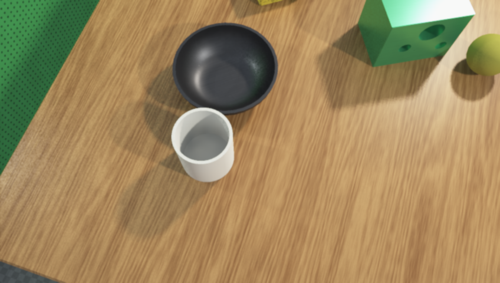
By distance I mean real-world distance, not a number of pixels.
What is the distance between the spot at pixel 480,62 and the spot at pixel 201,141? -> 11.4 in
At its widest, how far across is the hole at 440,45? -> 0.5 in
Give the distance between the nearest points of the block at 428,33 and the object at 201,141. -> 6.9 in
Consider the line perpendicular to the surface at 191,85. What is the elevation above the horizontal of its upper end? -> 47 degrees
